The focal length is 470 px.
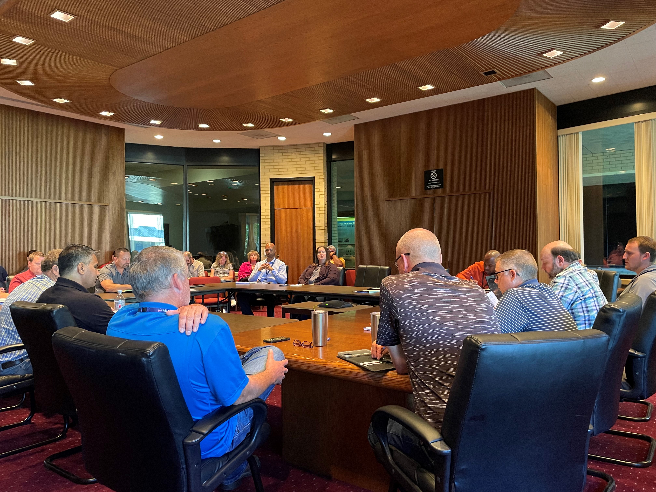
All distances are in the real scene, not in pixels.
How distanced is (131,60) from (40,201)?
196 inches

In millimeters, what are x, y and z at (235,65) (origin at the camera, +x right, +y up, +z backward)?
(-969, 1895, -4930)

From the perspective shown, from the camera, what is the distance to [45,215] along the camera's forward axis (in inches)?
338

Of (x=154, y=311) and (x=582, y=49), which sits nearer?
(x=154, y=311)

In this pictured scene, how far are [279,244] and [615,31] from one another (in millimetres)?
8235

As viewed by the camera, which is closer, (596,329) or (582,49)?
(596,329)

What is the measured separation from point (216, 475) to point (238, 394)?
277mm

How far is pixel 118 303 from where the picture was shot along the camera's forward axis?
4.12m

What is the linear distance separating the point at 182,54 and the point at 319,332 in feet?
11.5

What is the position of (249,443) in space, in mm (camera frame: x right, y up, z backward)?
(-304, -760, -1807)

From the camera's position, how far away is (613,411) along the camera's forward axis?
2.31 m

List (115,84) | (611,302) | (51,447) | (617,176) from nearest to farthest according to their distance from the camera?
(611,302), (51,447), (115,84), (617,176)

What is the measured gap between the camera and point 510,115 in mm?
7688

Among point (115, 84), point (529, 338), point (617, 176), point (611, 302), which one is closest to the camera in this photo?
point (529, 338)

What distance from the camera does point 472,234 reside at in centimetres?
808

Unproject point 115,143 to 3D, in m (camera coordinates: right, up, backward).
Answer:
(-4.34, 2.10, -9.60)

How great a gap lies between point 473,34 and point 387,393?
3.57 meters

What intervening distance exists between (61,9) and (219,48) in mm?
1317

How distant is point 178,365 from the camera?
1577 millimetres

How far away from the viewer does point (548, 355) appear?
51.6 inches

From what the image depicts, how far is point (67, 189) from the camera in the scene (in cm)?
890

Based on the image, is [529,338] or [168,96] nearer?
[529,338]

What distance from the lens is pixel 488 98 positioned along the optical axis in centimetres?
791
